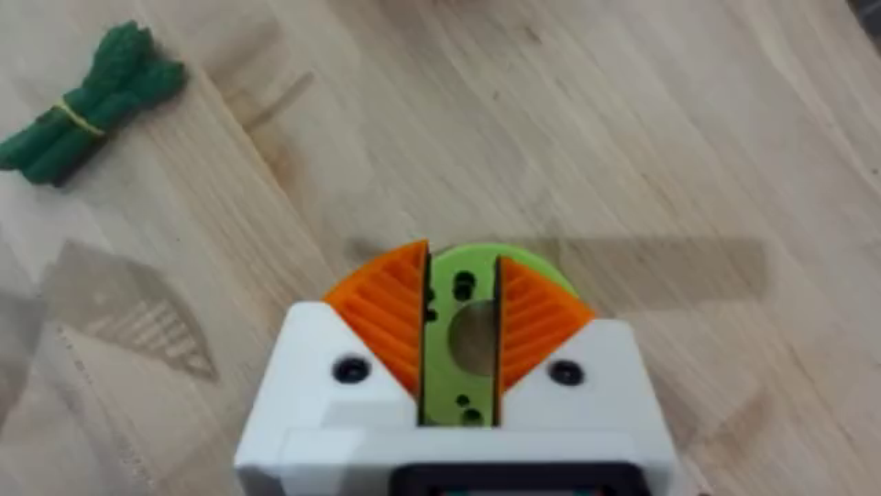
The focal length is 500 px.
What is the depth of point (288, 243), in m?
0.255
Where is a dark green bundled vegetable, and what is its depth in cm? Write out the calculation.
Pixel: (84, 101)
Edges: (26, 178), (156, 49)
Size in pixels = √((156 - 26)² + (178 - 49)²) = 183 px
True size ≈ 9.1 cm
Depth = focal length × true size / size in pixels = 500 × 9.1 / 183 = 24.9 cm
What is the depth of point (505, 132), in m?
0.253
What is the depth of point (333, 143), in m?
0.259
